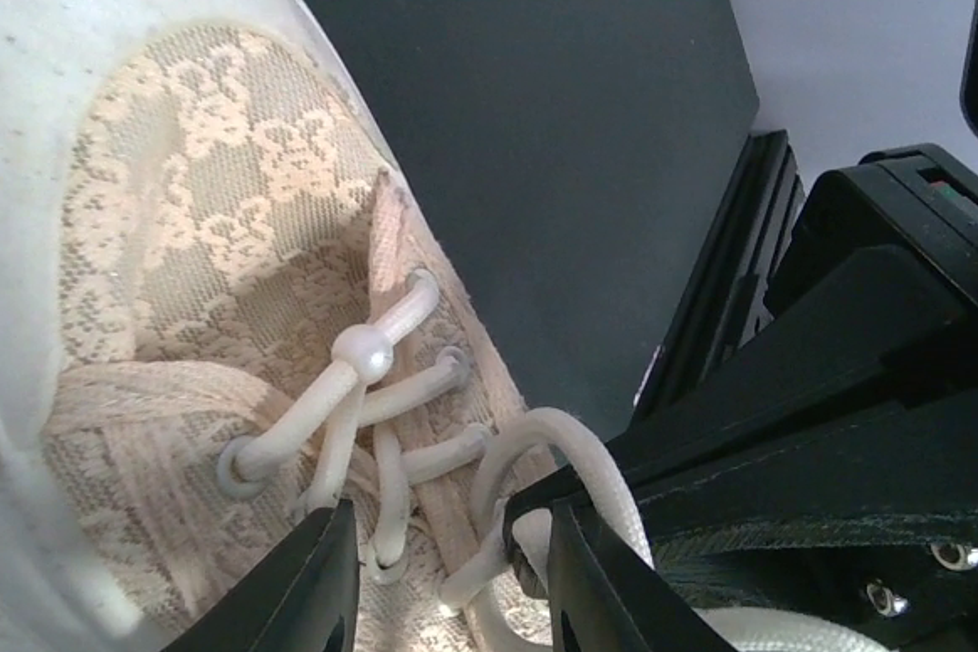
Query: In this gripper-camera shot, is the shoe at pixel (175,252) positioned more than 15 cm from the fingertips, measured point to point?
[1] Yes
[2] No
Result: 2
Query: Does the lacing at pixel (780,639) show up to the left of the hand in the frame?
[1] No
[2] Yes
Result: 1
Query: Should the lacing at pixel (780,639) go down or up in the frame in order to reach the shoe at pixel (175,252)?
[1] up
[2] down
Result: 1
